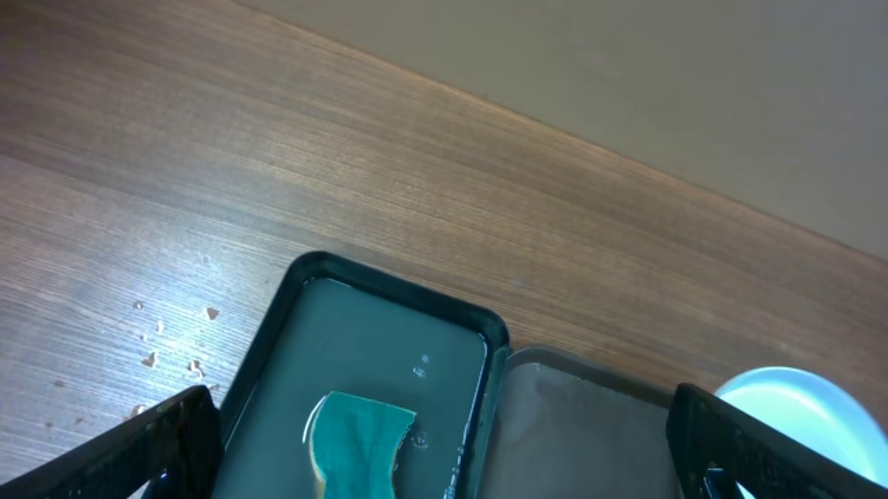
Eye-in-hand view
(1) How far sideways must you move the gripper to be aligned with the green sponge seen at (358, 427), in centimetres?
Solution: 6.2 centimetres left or so.
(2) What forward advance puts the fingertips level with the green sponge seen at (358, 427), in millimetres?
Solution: Around 166 millimetres to go.
